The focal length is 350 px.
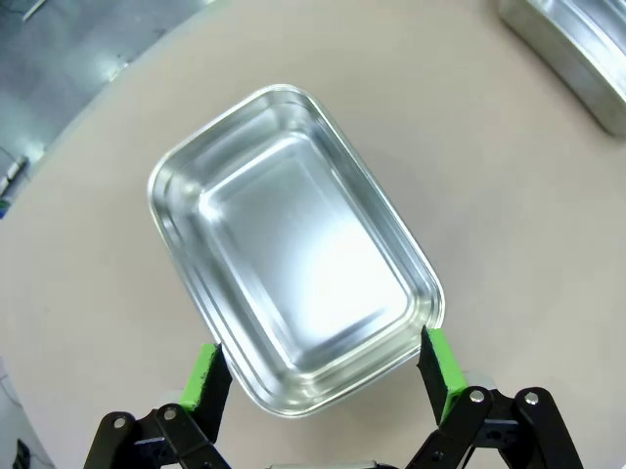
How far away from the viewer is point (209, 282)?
8.83 inches

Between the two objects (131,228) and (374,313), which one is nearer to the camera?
(374,313)

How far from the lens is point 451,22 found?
10.04 inches

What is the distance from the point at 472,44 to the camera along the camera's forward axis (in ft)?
0.824

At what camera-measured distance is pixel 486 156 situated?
0.243 metres

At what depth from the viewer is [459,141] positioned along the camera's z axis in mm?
246

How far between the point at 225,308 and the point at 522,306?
211 mm

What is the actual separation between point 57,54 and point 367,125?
7.170ft

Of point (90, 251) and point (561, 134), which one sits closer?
point (561, 134)

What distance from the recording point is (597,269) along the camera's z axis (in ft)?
0.733

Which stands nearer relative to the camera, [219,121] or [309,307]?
[219,121]

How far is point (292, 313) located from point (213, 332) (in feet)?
0.218

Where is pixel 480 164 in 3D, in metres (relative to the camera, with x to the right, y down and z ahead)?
(0.121, -0.067, 0.243)

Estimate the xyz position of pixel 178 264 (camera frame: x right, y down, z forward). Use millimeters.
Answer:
(-88, 7, 206)

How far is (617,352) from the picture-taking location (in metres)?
0.214

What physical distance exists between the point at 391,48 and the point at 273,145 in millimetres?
132

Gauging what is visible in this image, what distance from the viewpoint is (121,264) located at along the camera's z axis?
271mm

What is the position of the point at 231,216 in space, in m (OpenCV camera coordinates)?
(-0.067, -0.028, 0.261)

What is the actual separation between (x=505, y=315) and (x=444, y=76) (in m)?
0.193

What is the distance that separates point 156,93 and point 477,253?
12.13 inches

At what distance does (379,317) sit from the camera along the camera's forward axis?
240 millimetres
